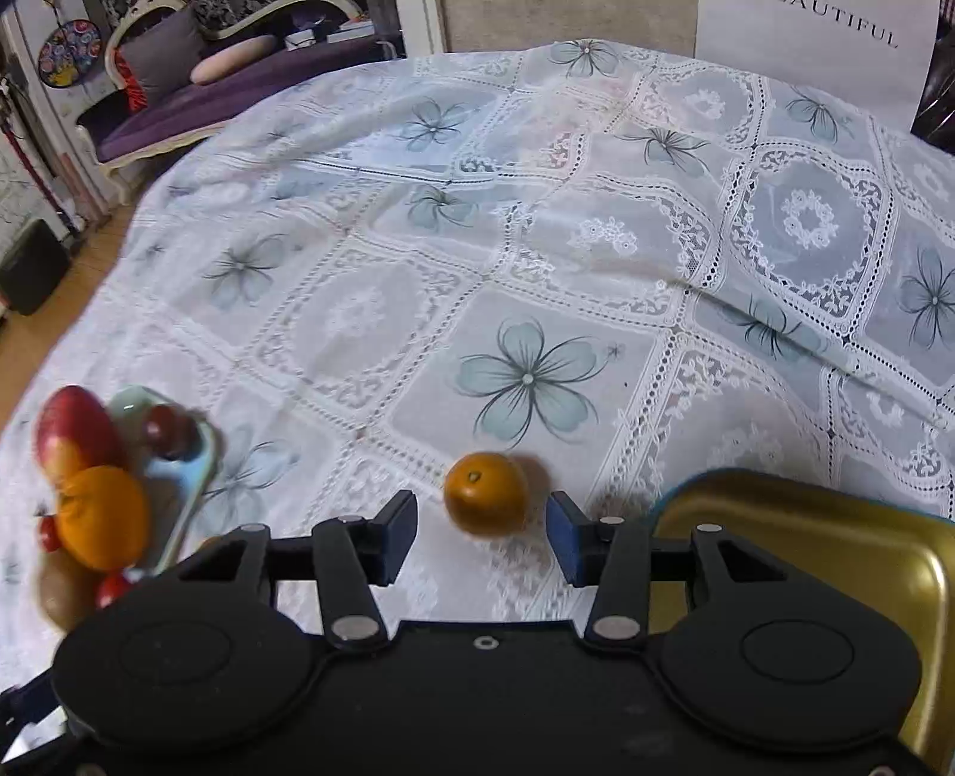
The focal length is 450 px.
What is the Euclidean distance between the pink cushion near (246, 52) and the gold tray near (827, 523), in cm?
170.5 centimeters
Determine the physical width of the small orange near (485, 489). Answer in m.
0.035 meters
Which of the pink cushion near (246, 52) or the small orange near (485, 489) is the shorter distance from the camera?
the small orange
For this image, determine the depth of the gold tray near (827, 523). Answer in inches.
6.5 inches
